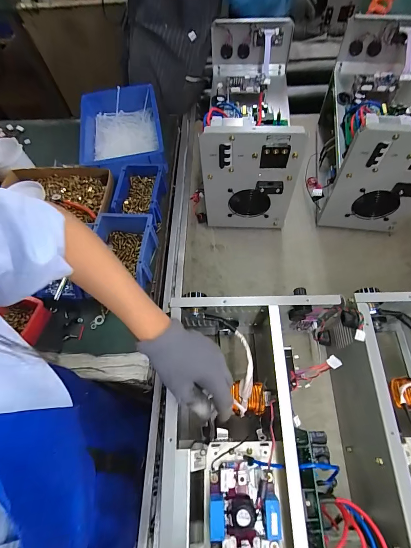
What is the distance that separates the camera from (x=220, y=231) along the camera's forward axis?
69.7 cm

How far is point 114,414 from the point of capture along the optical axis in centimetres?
51.4

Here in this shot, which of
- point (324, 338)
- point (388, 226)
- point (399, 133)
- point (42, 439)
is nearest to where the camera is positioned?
point (42, 439)

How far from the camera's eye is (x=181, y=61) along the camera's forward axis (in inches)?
30.14

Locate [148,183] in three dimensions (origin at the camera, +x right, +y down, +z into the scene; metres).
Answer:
(-0.144, -0.232, 0.726)

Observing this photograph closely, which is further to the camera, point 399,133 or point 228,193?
point 228,193

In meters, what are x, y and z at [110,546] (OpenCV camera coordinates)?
(-0.117, 0.339, 0.375)

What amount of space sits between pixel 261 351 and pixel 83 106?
829 mm

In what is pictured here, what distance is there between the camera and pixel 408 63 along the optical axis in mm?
552

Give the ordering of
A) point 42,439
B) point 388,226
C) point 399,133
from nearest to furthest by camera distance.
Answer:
point 42,439 < point 399,133 < point 388,226

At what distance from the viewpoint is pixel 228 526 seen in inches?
14.12

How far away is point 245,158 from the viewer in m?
0.492

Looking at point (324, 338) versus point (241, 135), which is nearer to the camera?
point (241, 135)

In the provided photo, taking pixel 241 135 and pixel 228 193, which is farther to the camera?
pixel 228 193

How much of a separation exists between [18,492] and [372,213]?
69.1 centimetres

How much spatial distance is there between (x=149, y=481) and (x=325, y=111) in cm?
96.5

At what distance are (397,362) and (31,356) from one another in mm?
613

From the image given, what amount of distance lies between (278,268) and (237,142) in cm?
31.5

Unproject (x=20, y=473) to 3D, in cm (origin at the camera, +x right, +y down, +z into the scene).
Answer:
(-13.9, 15.0, 22.8)

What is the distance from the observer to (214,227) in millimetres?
695

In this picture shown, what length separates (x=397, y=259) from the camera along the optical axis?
633 mm

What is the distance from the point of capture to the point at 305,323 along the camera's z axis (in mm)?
545

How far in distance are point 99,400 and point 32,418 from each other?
280 millimetres
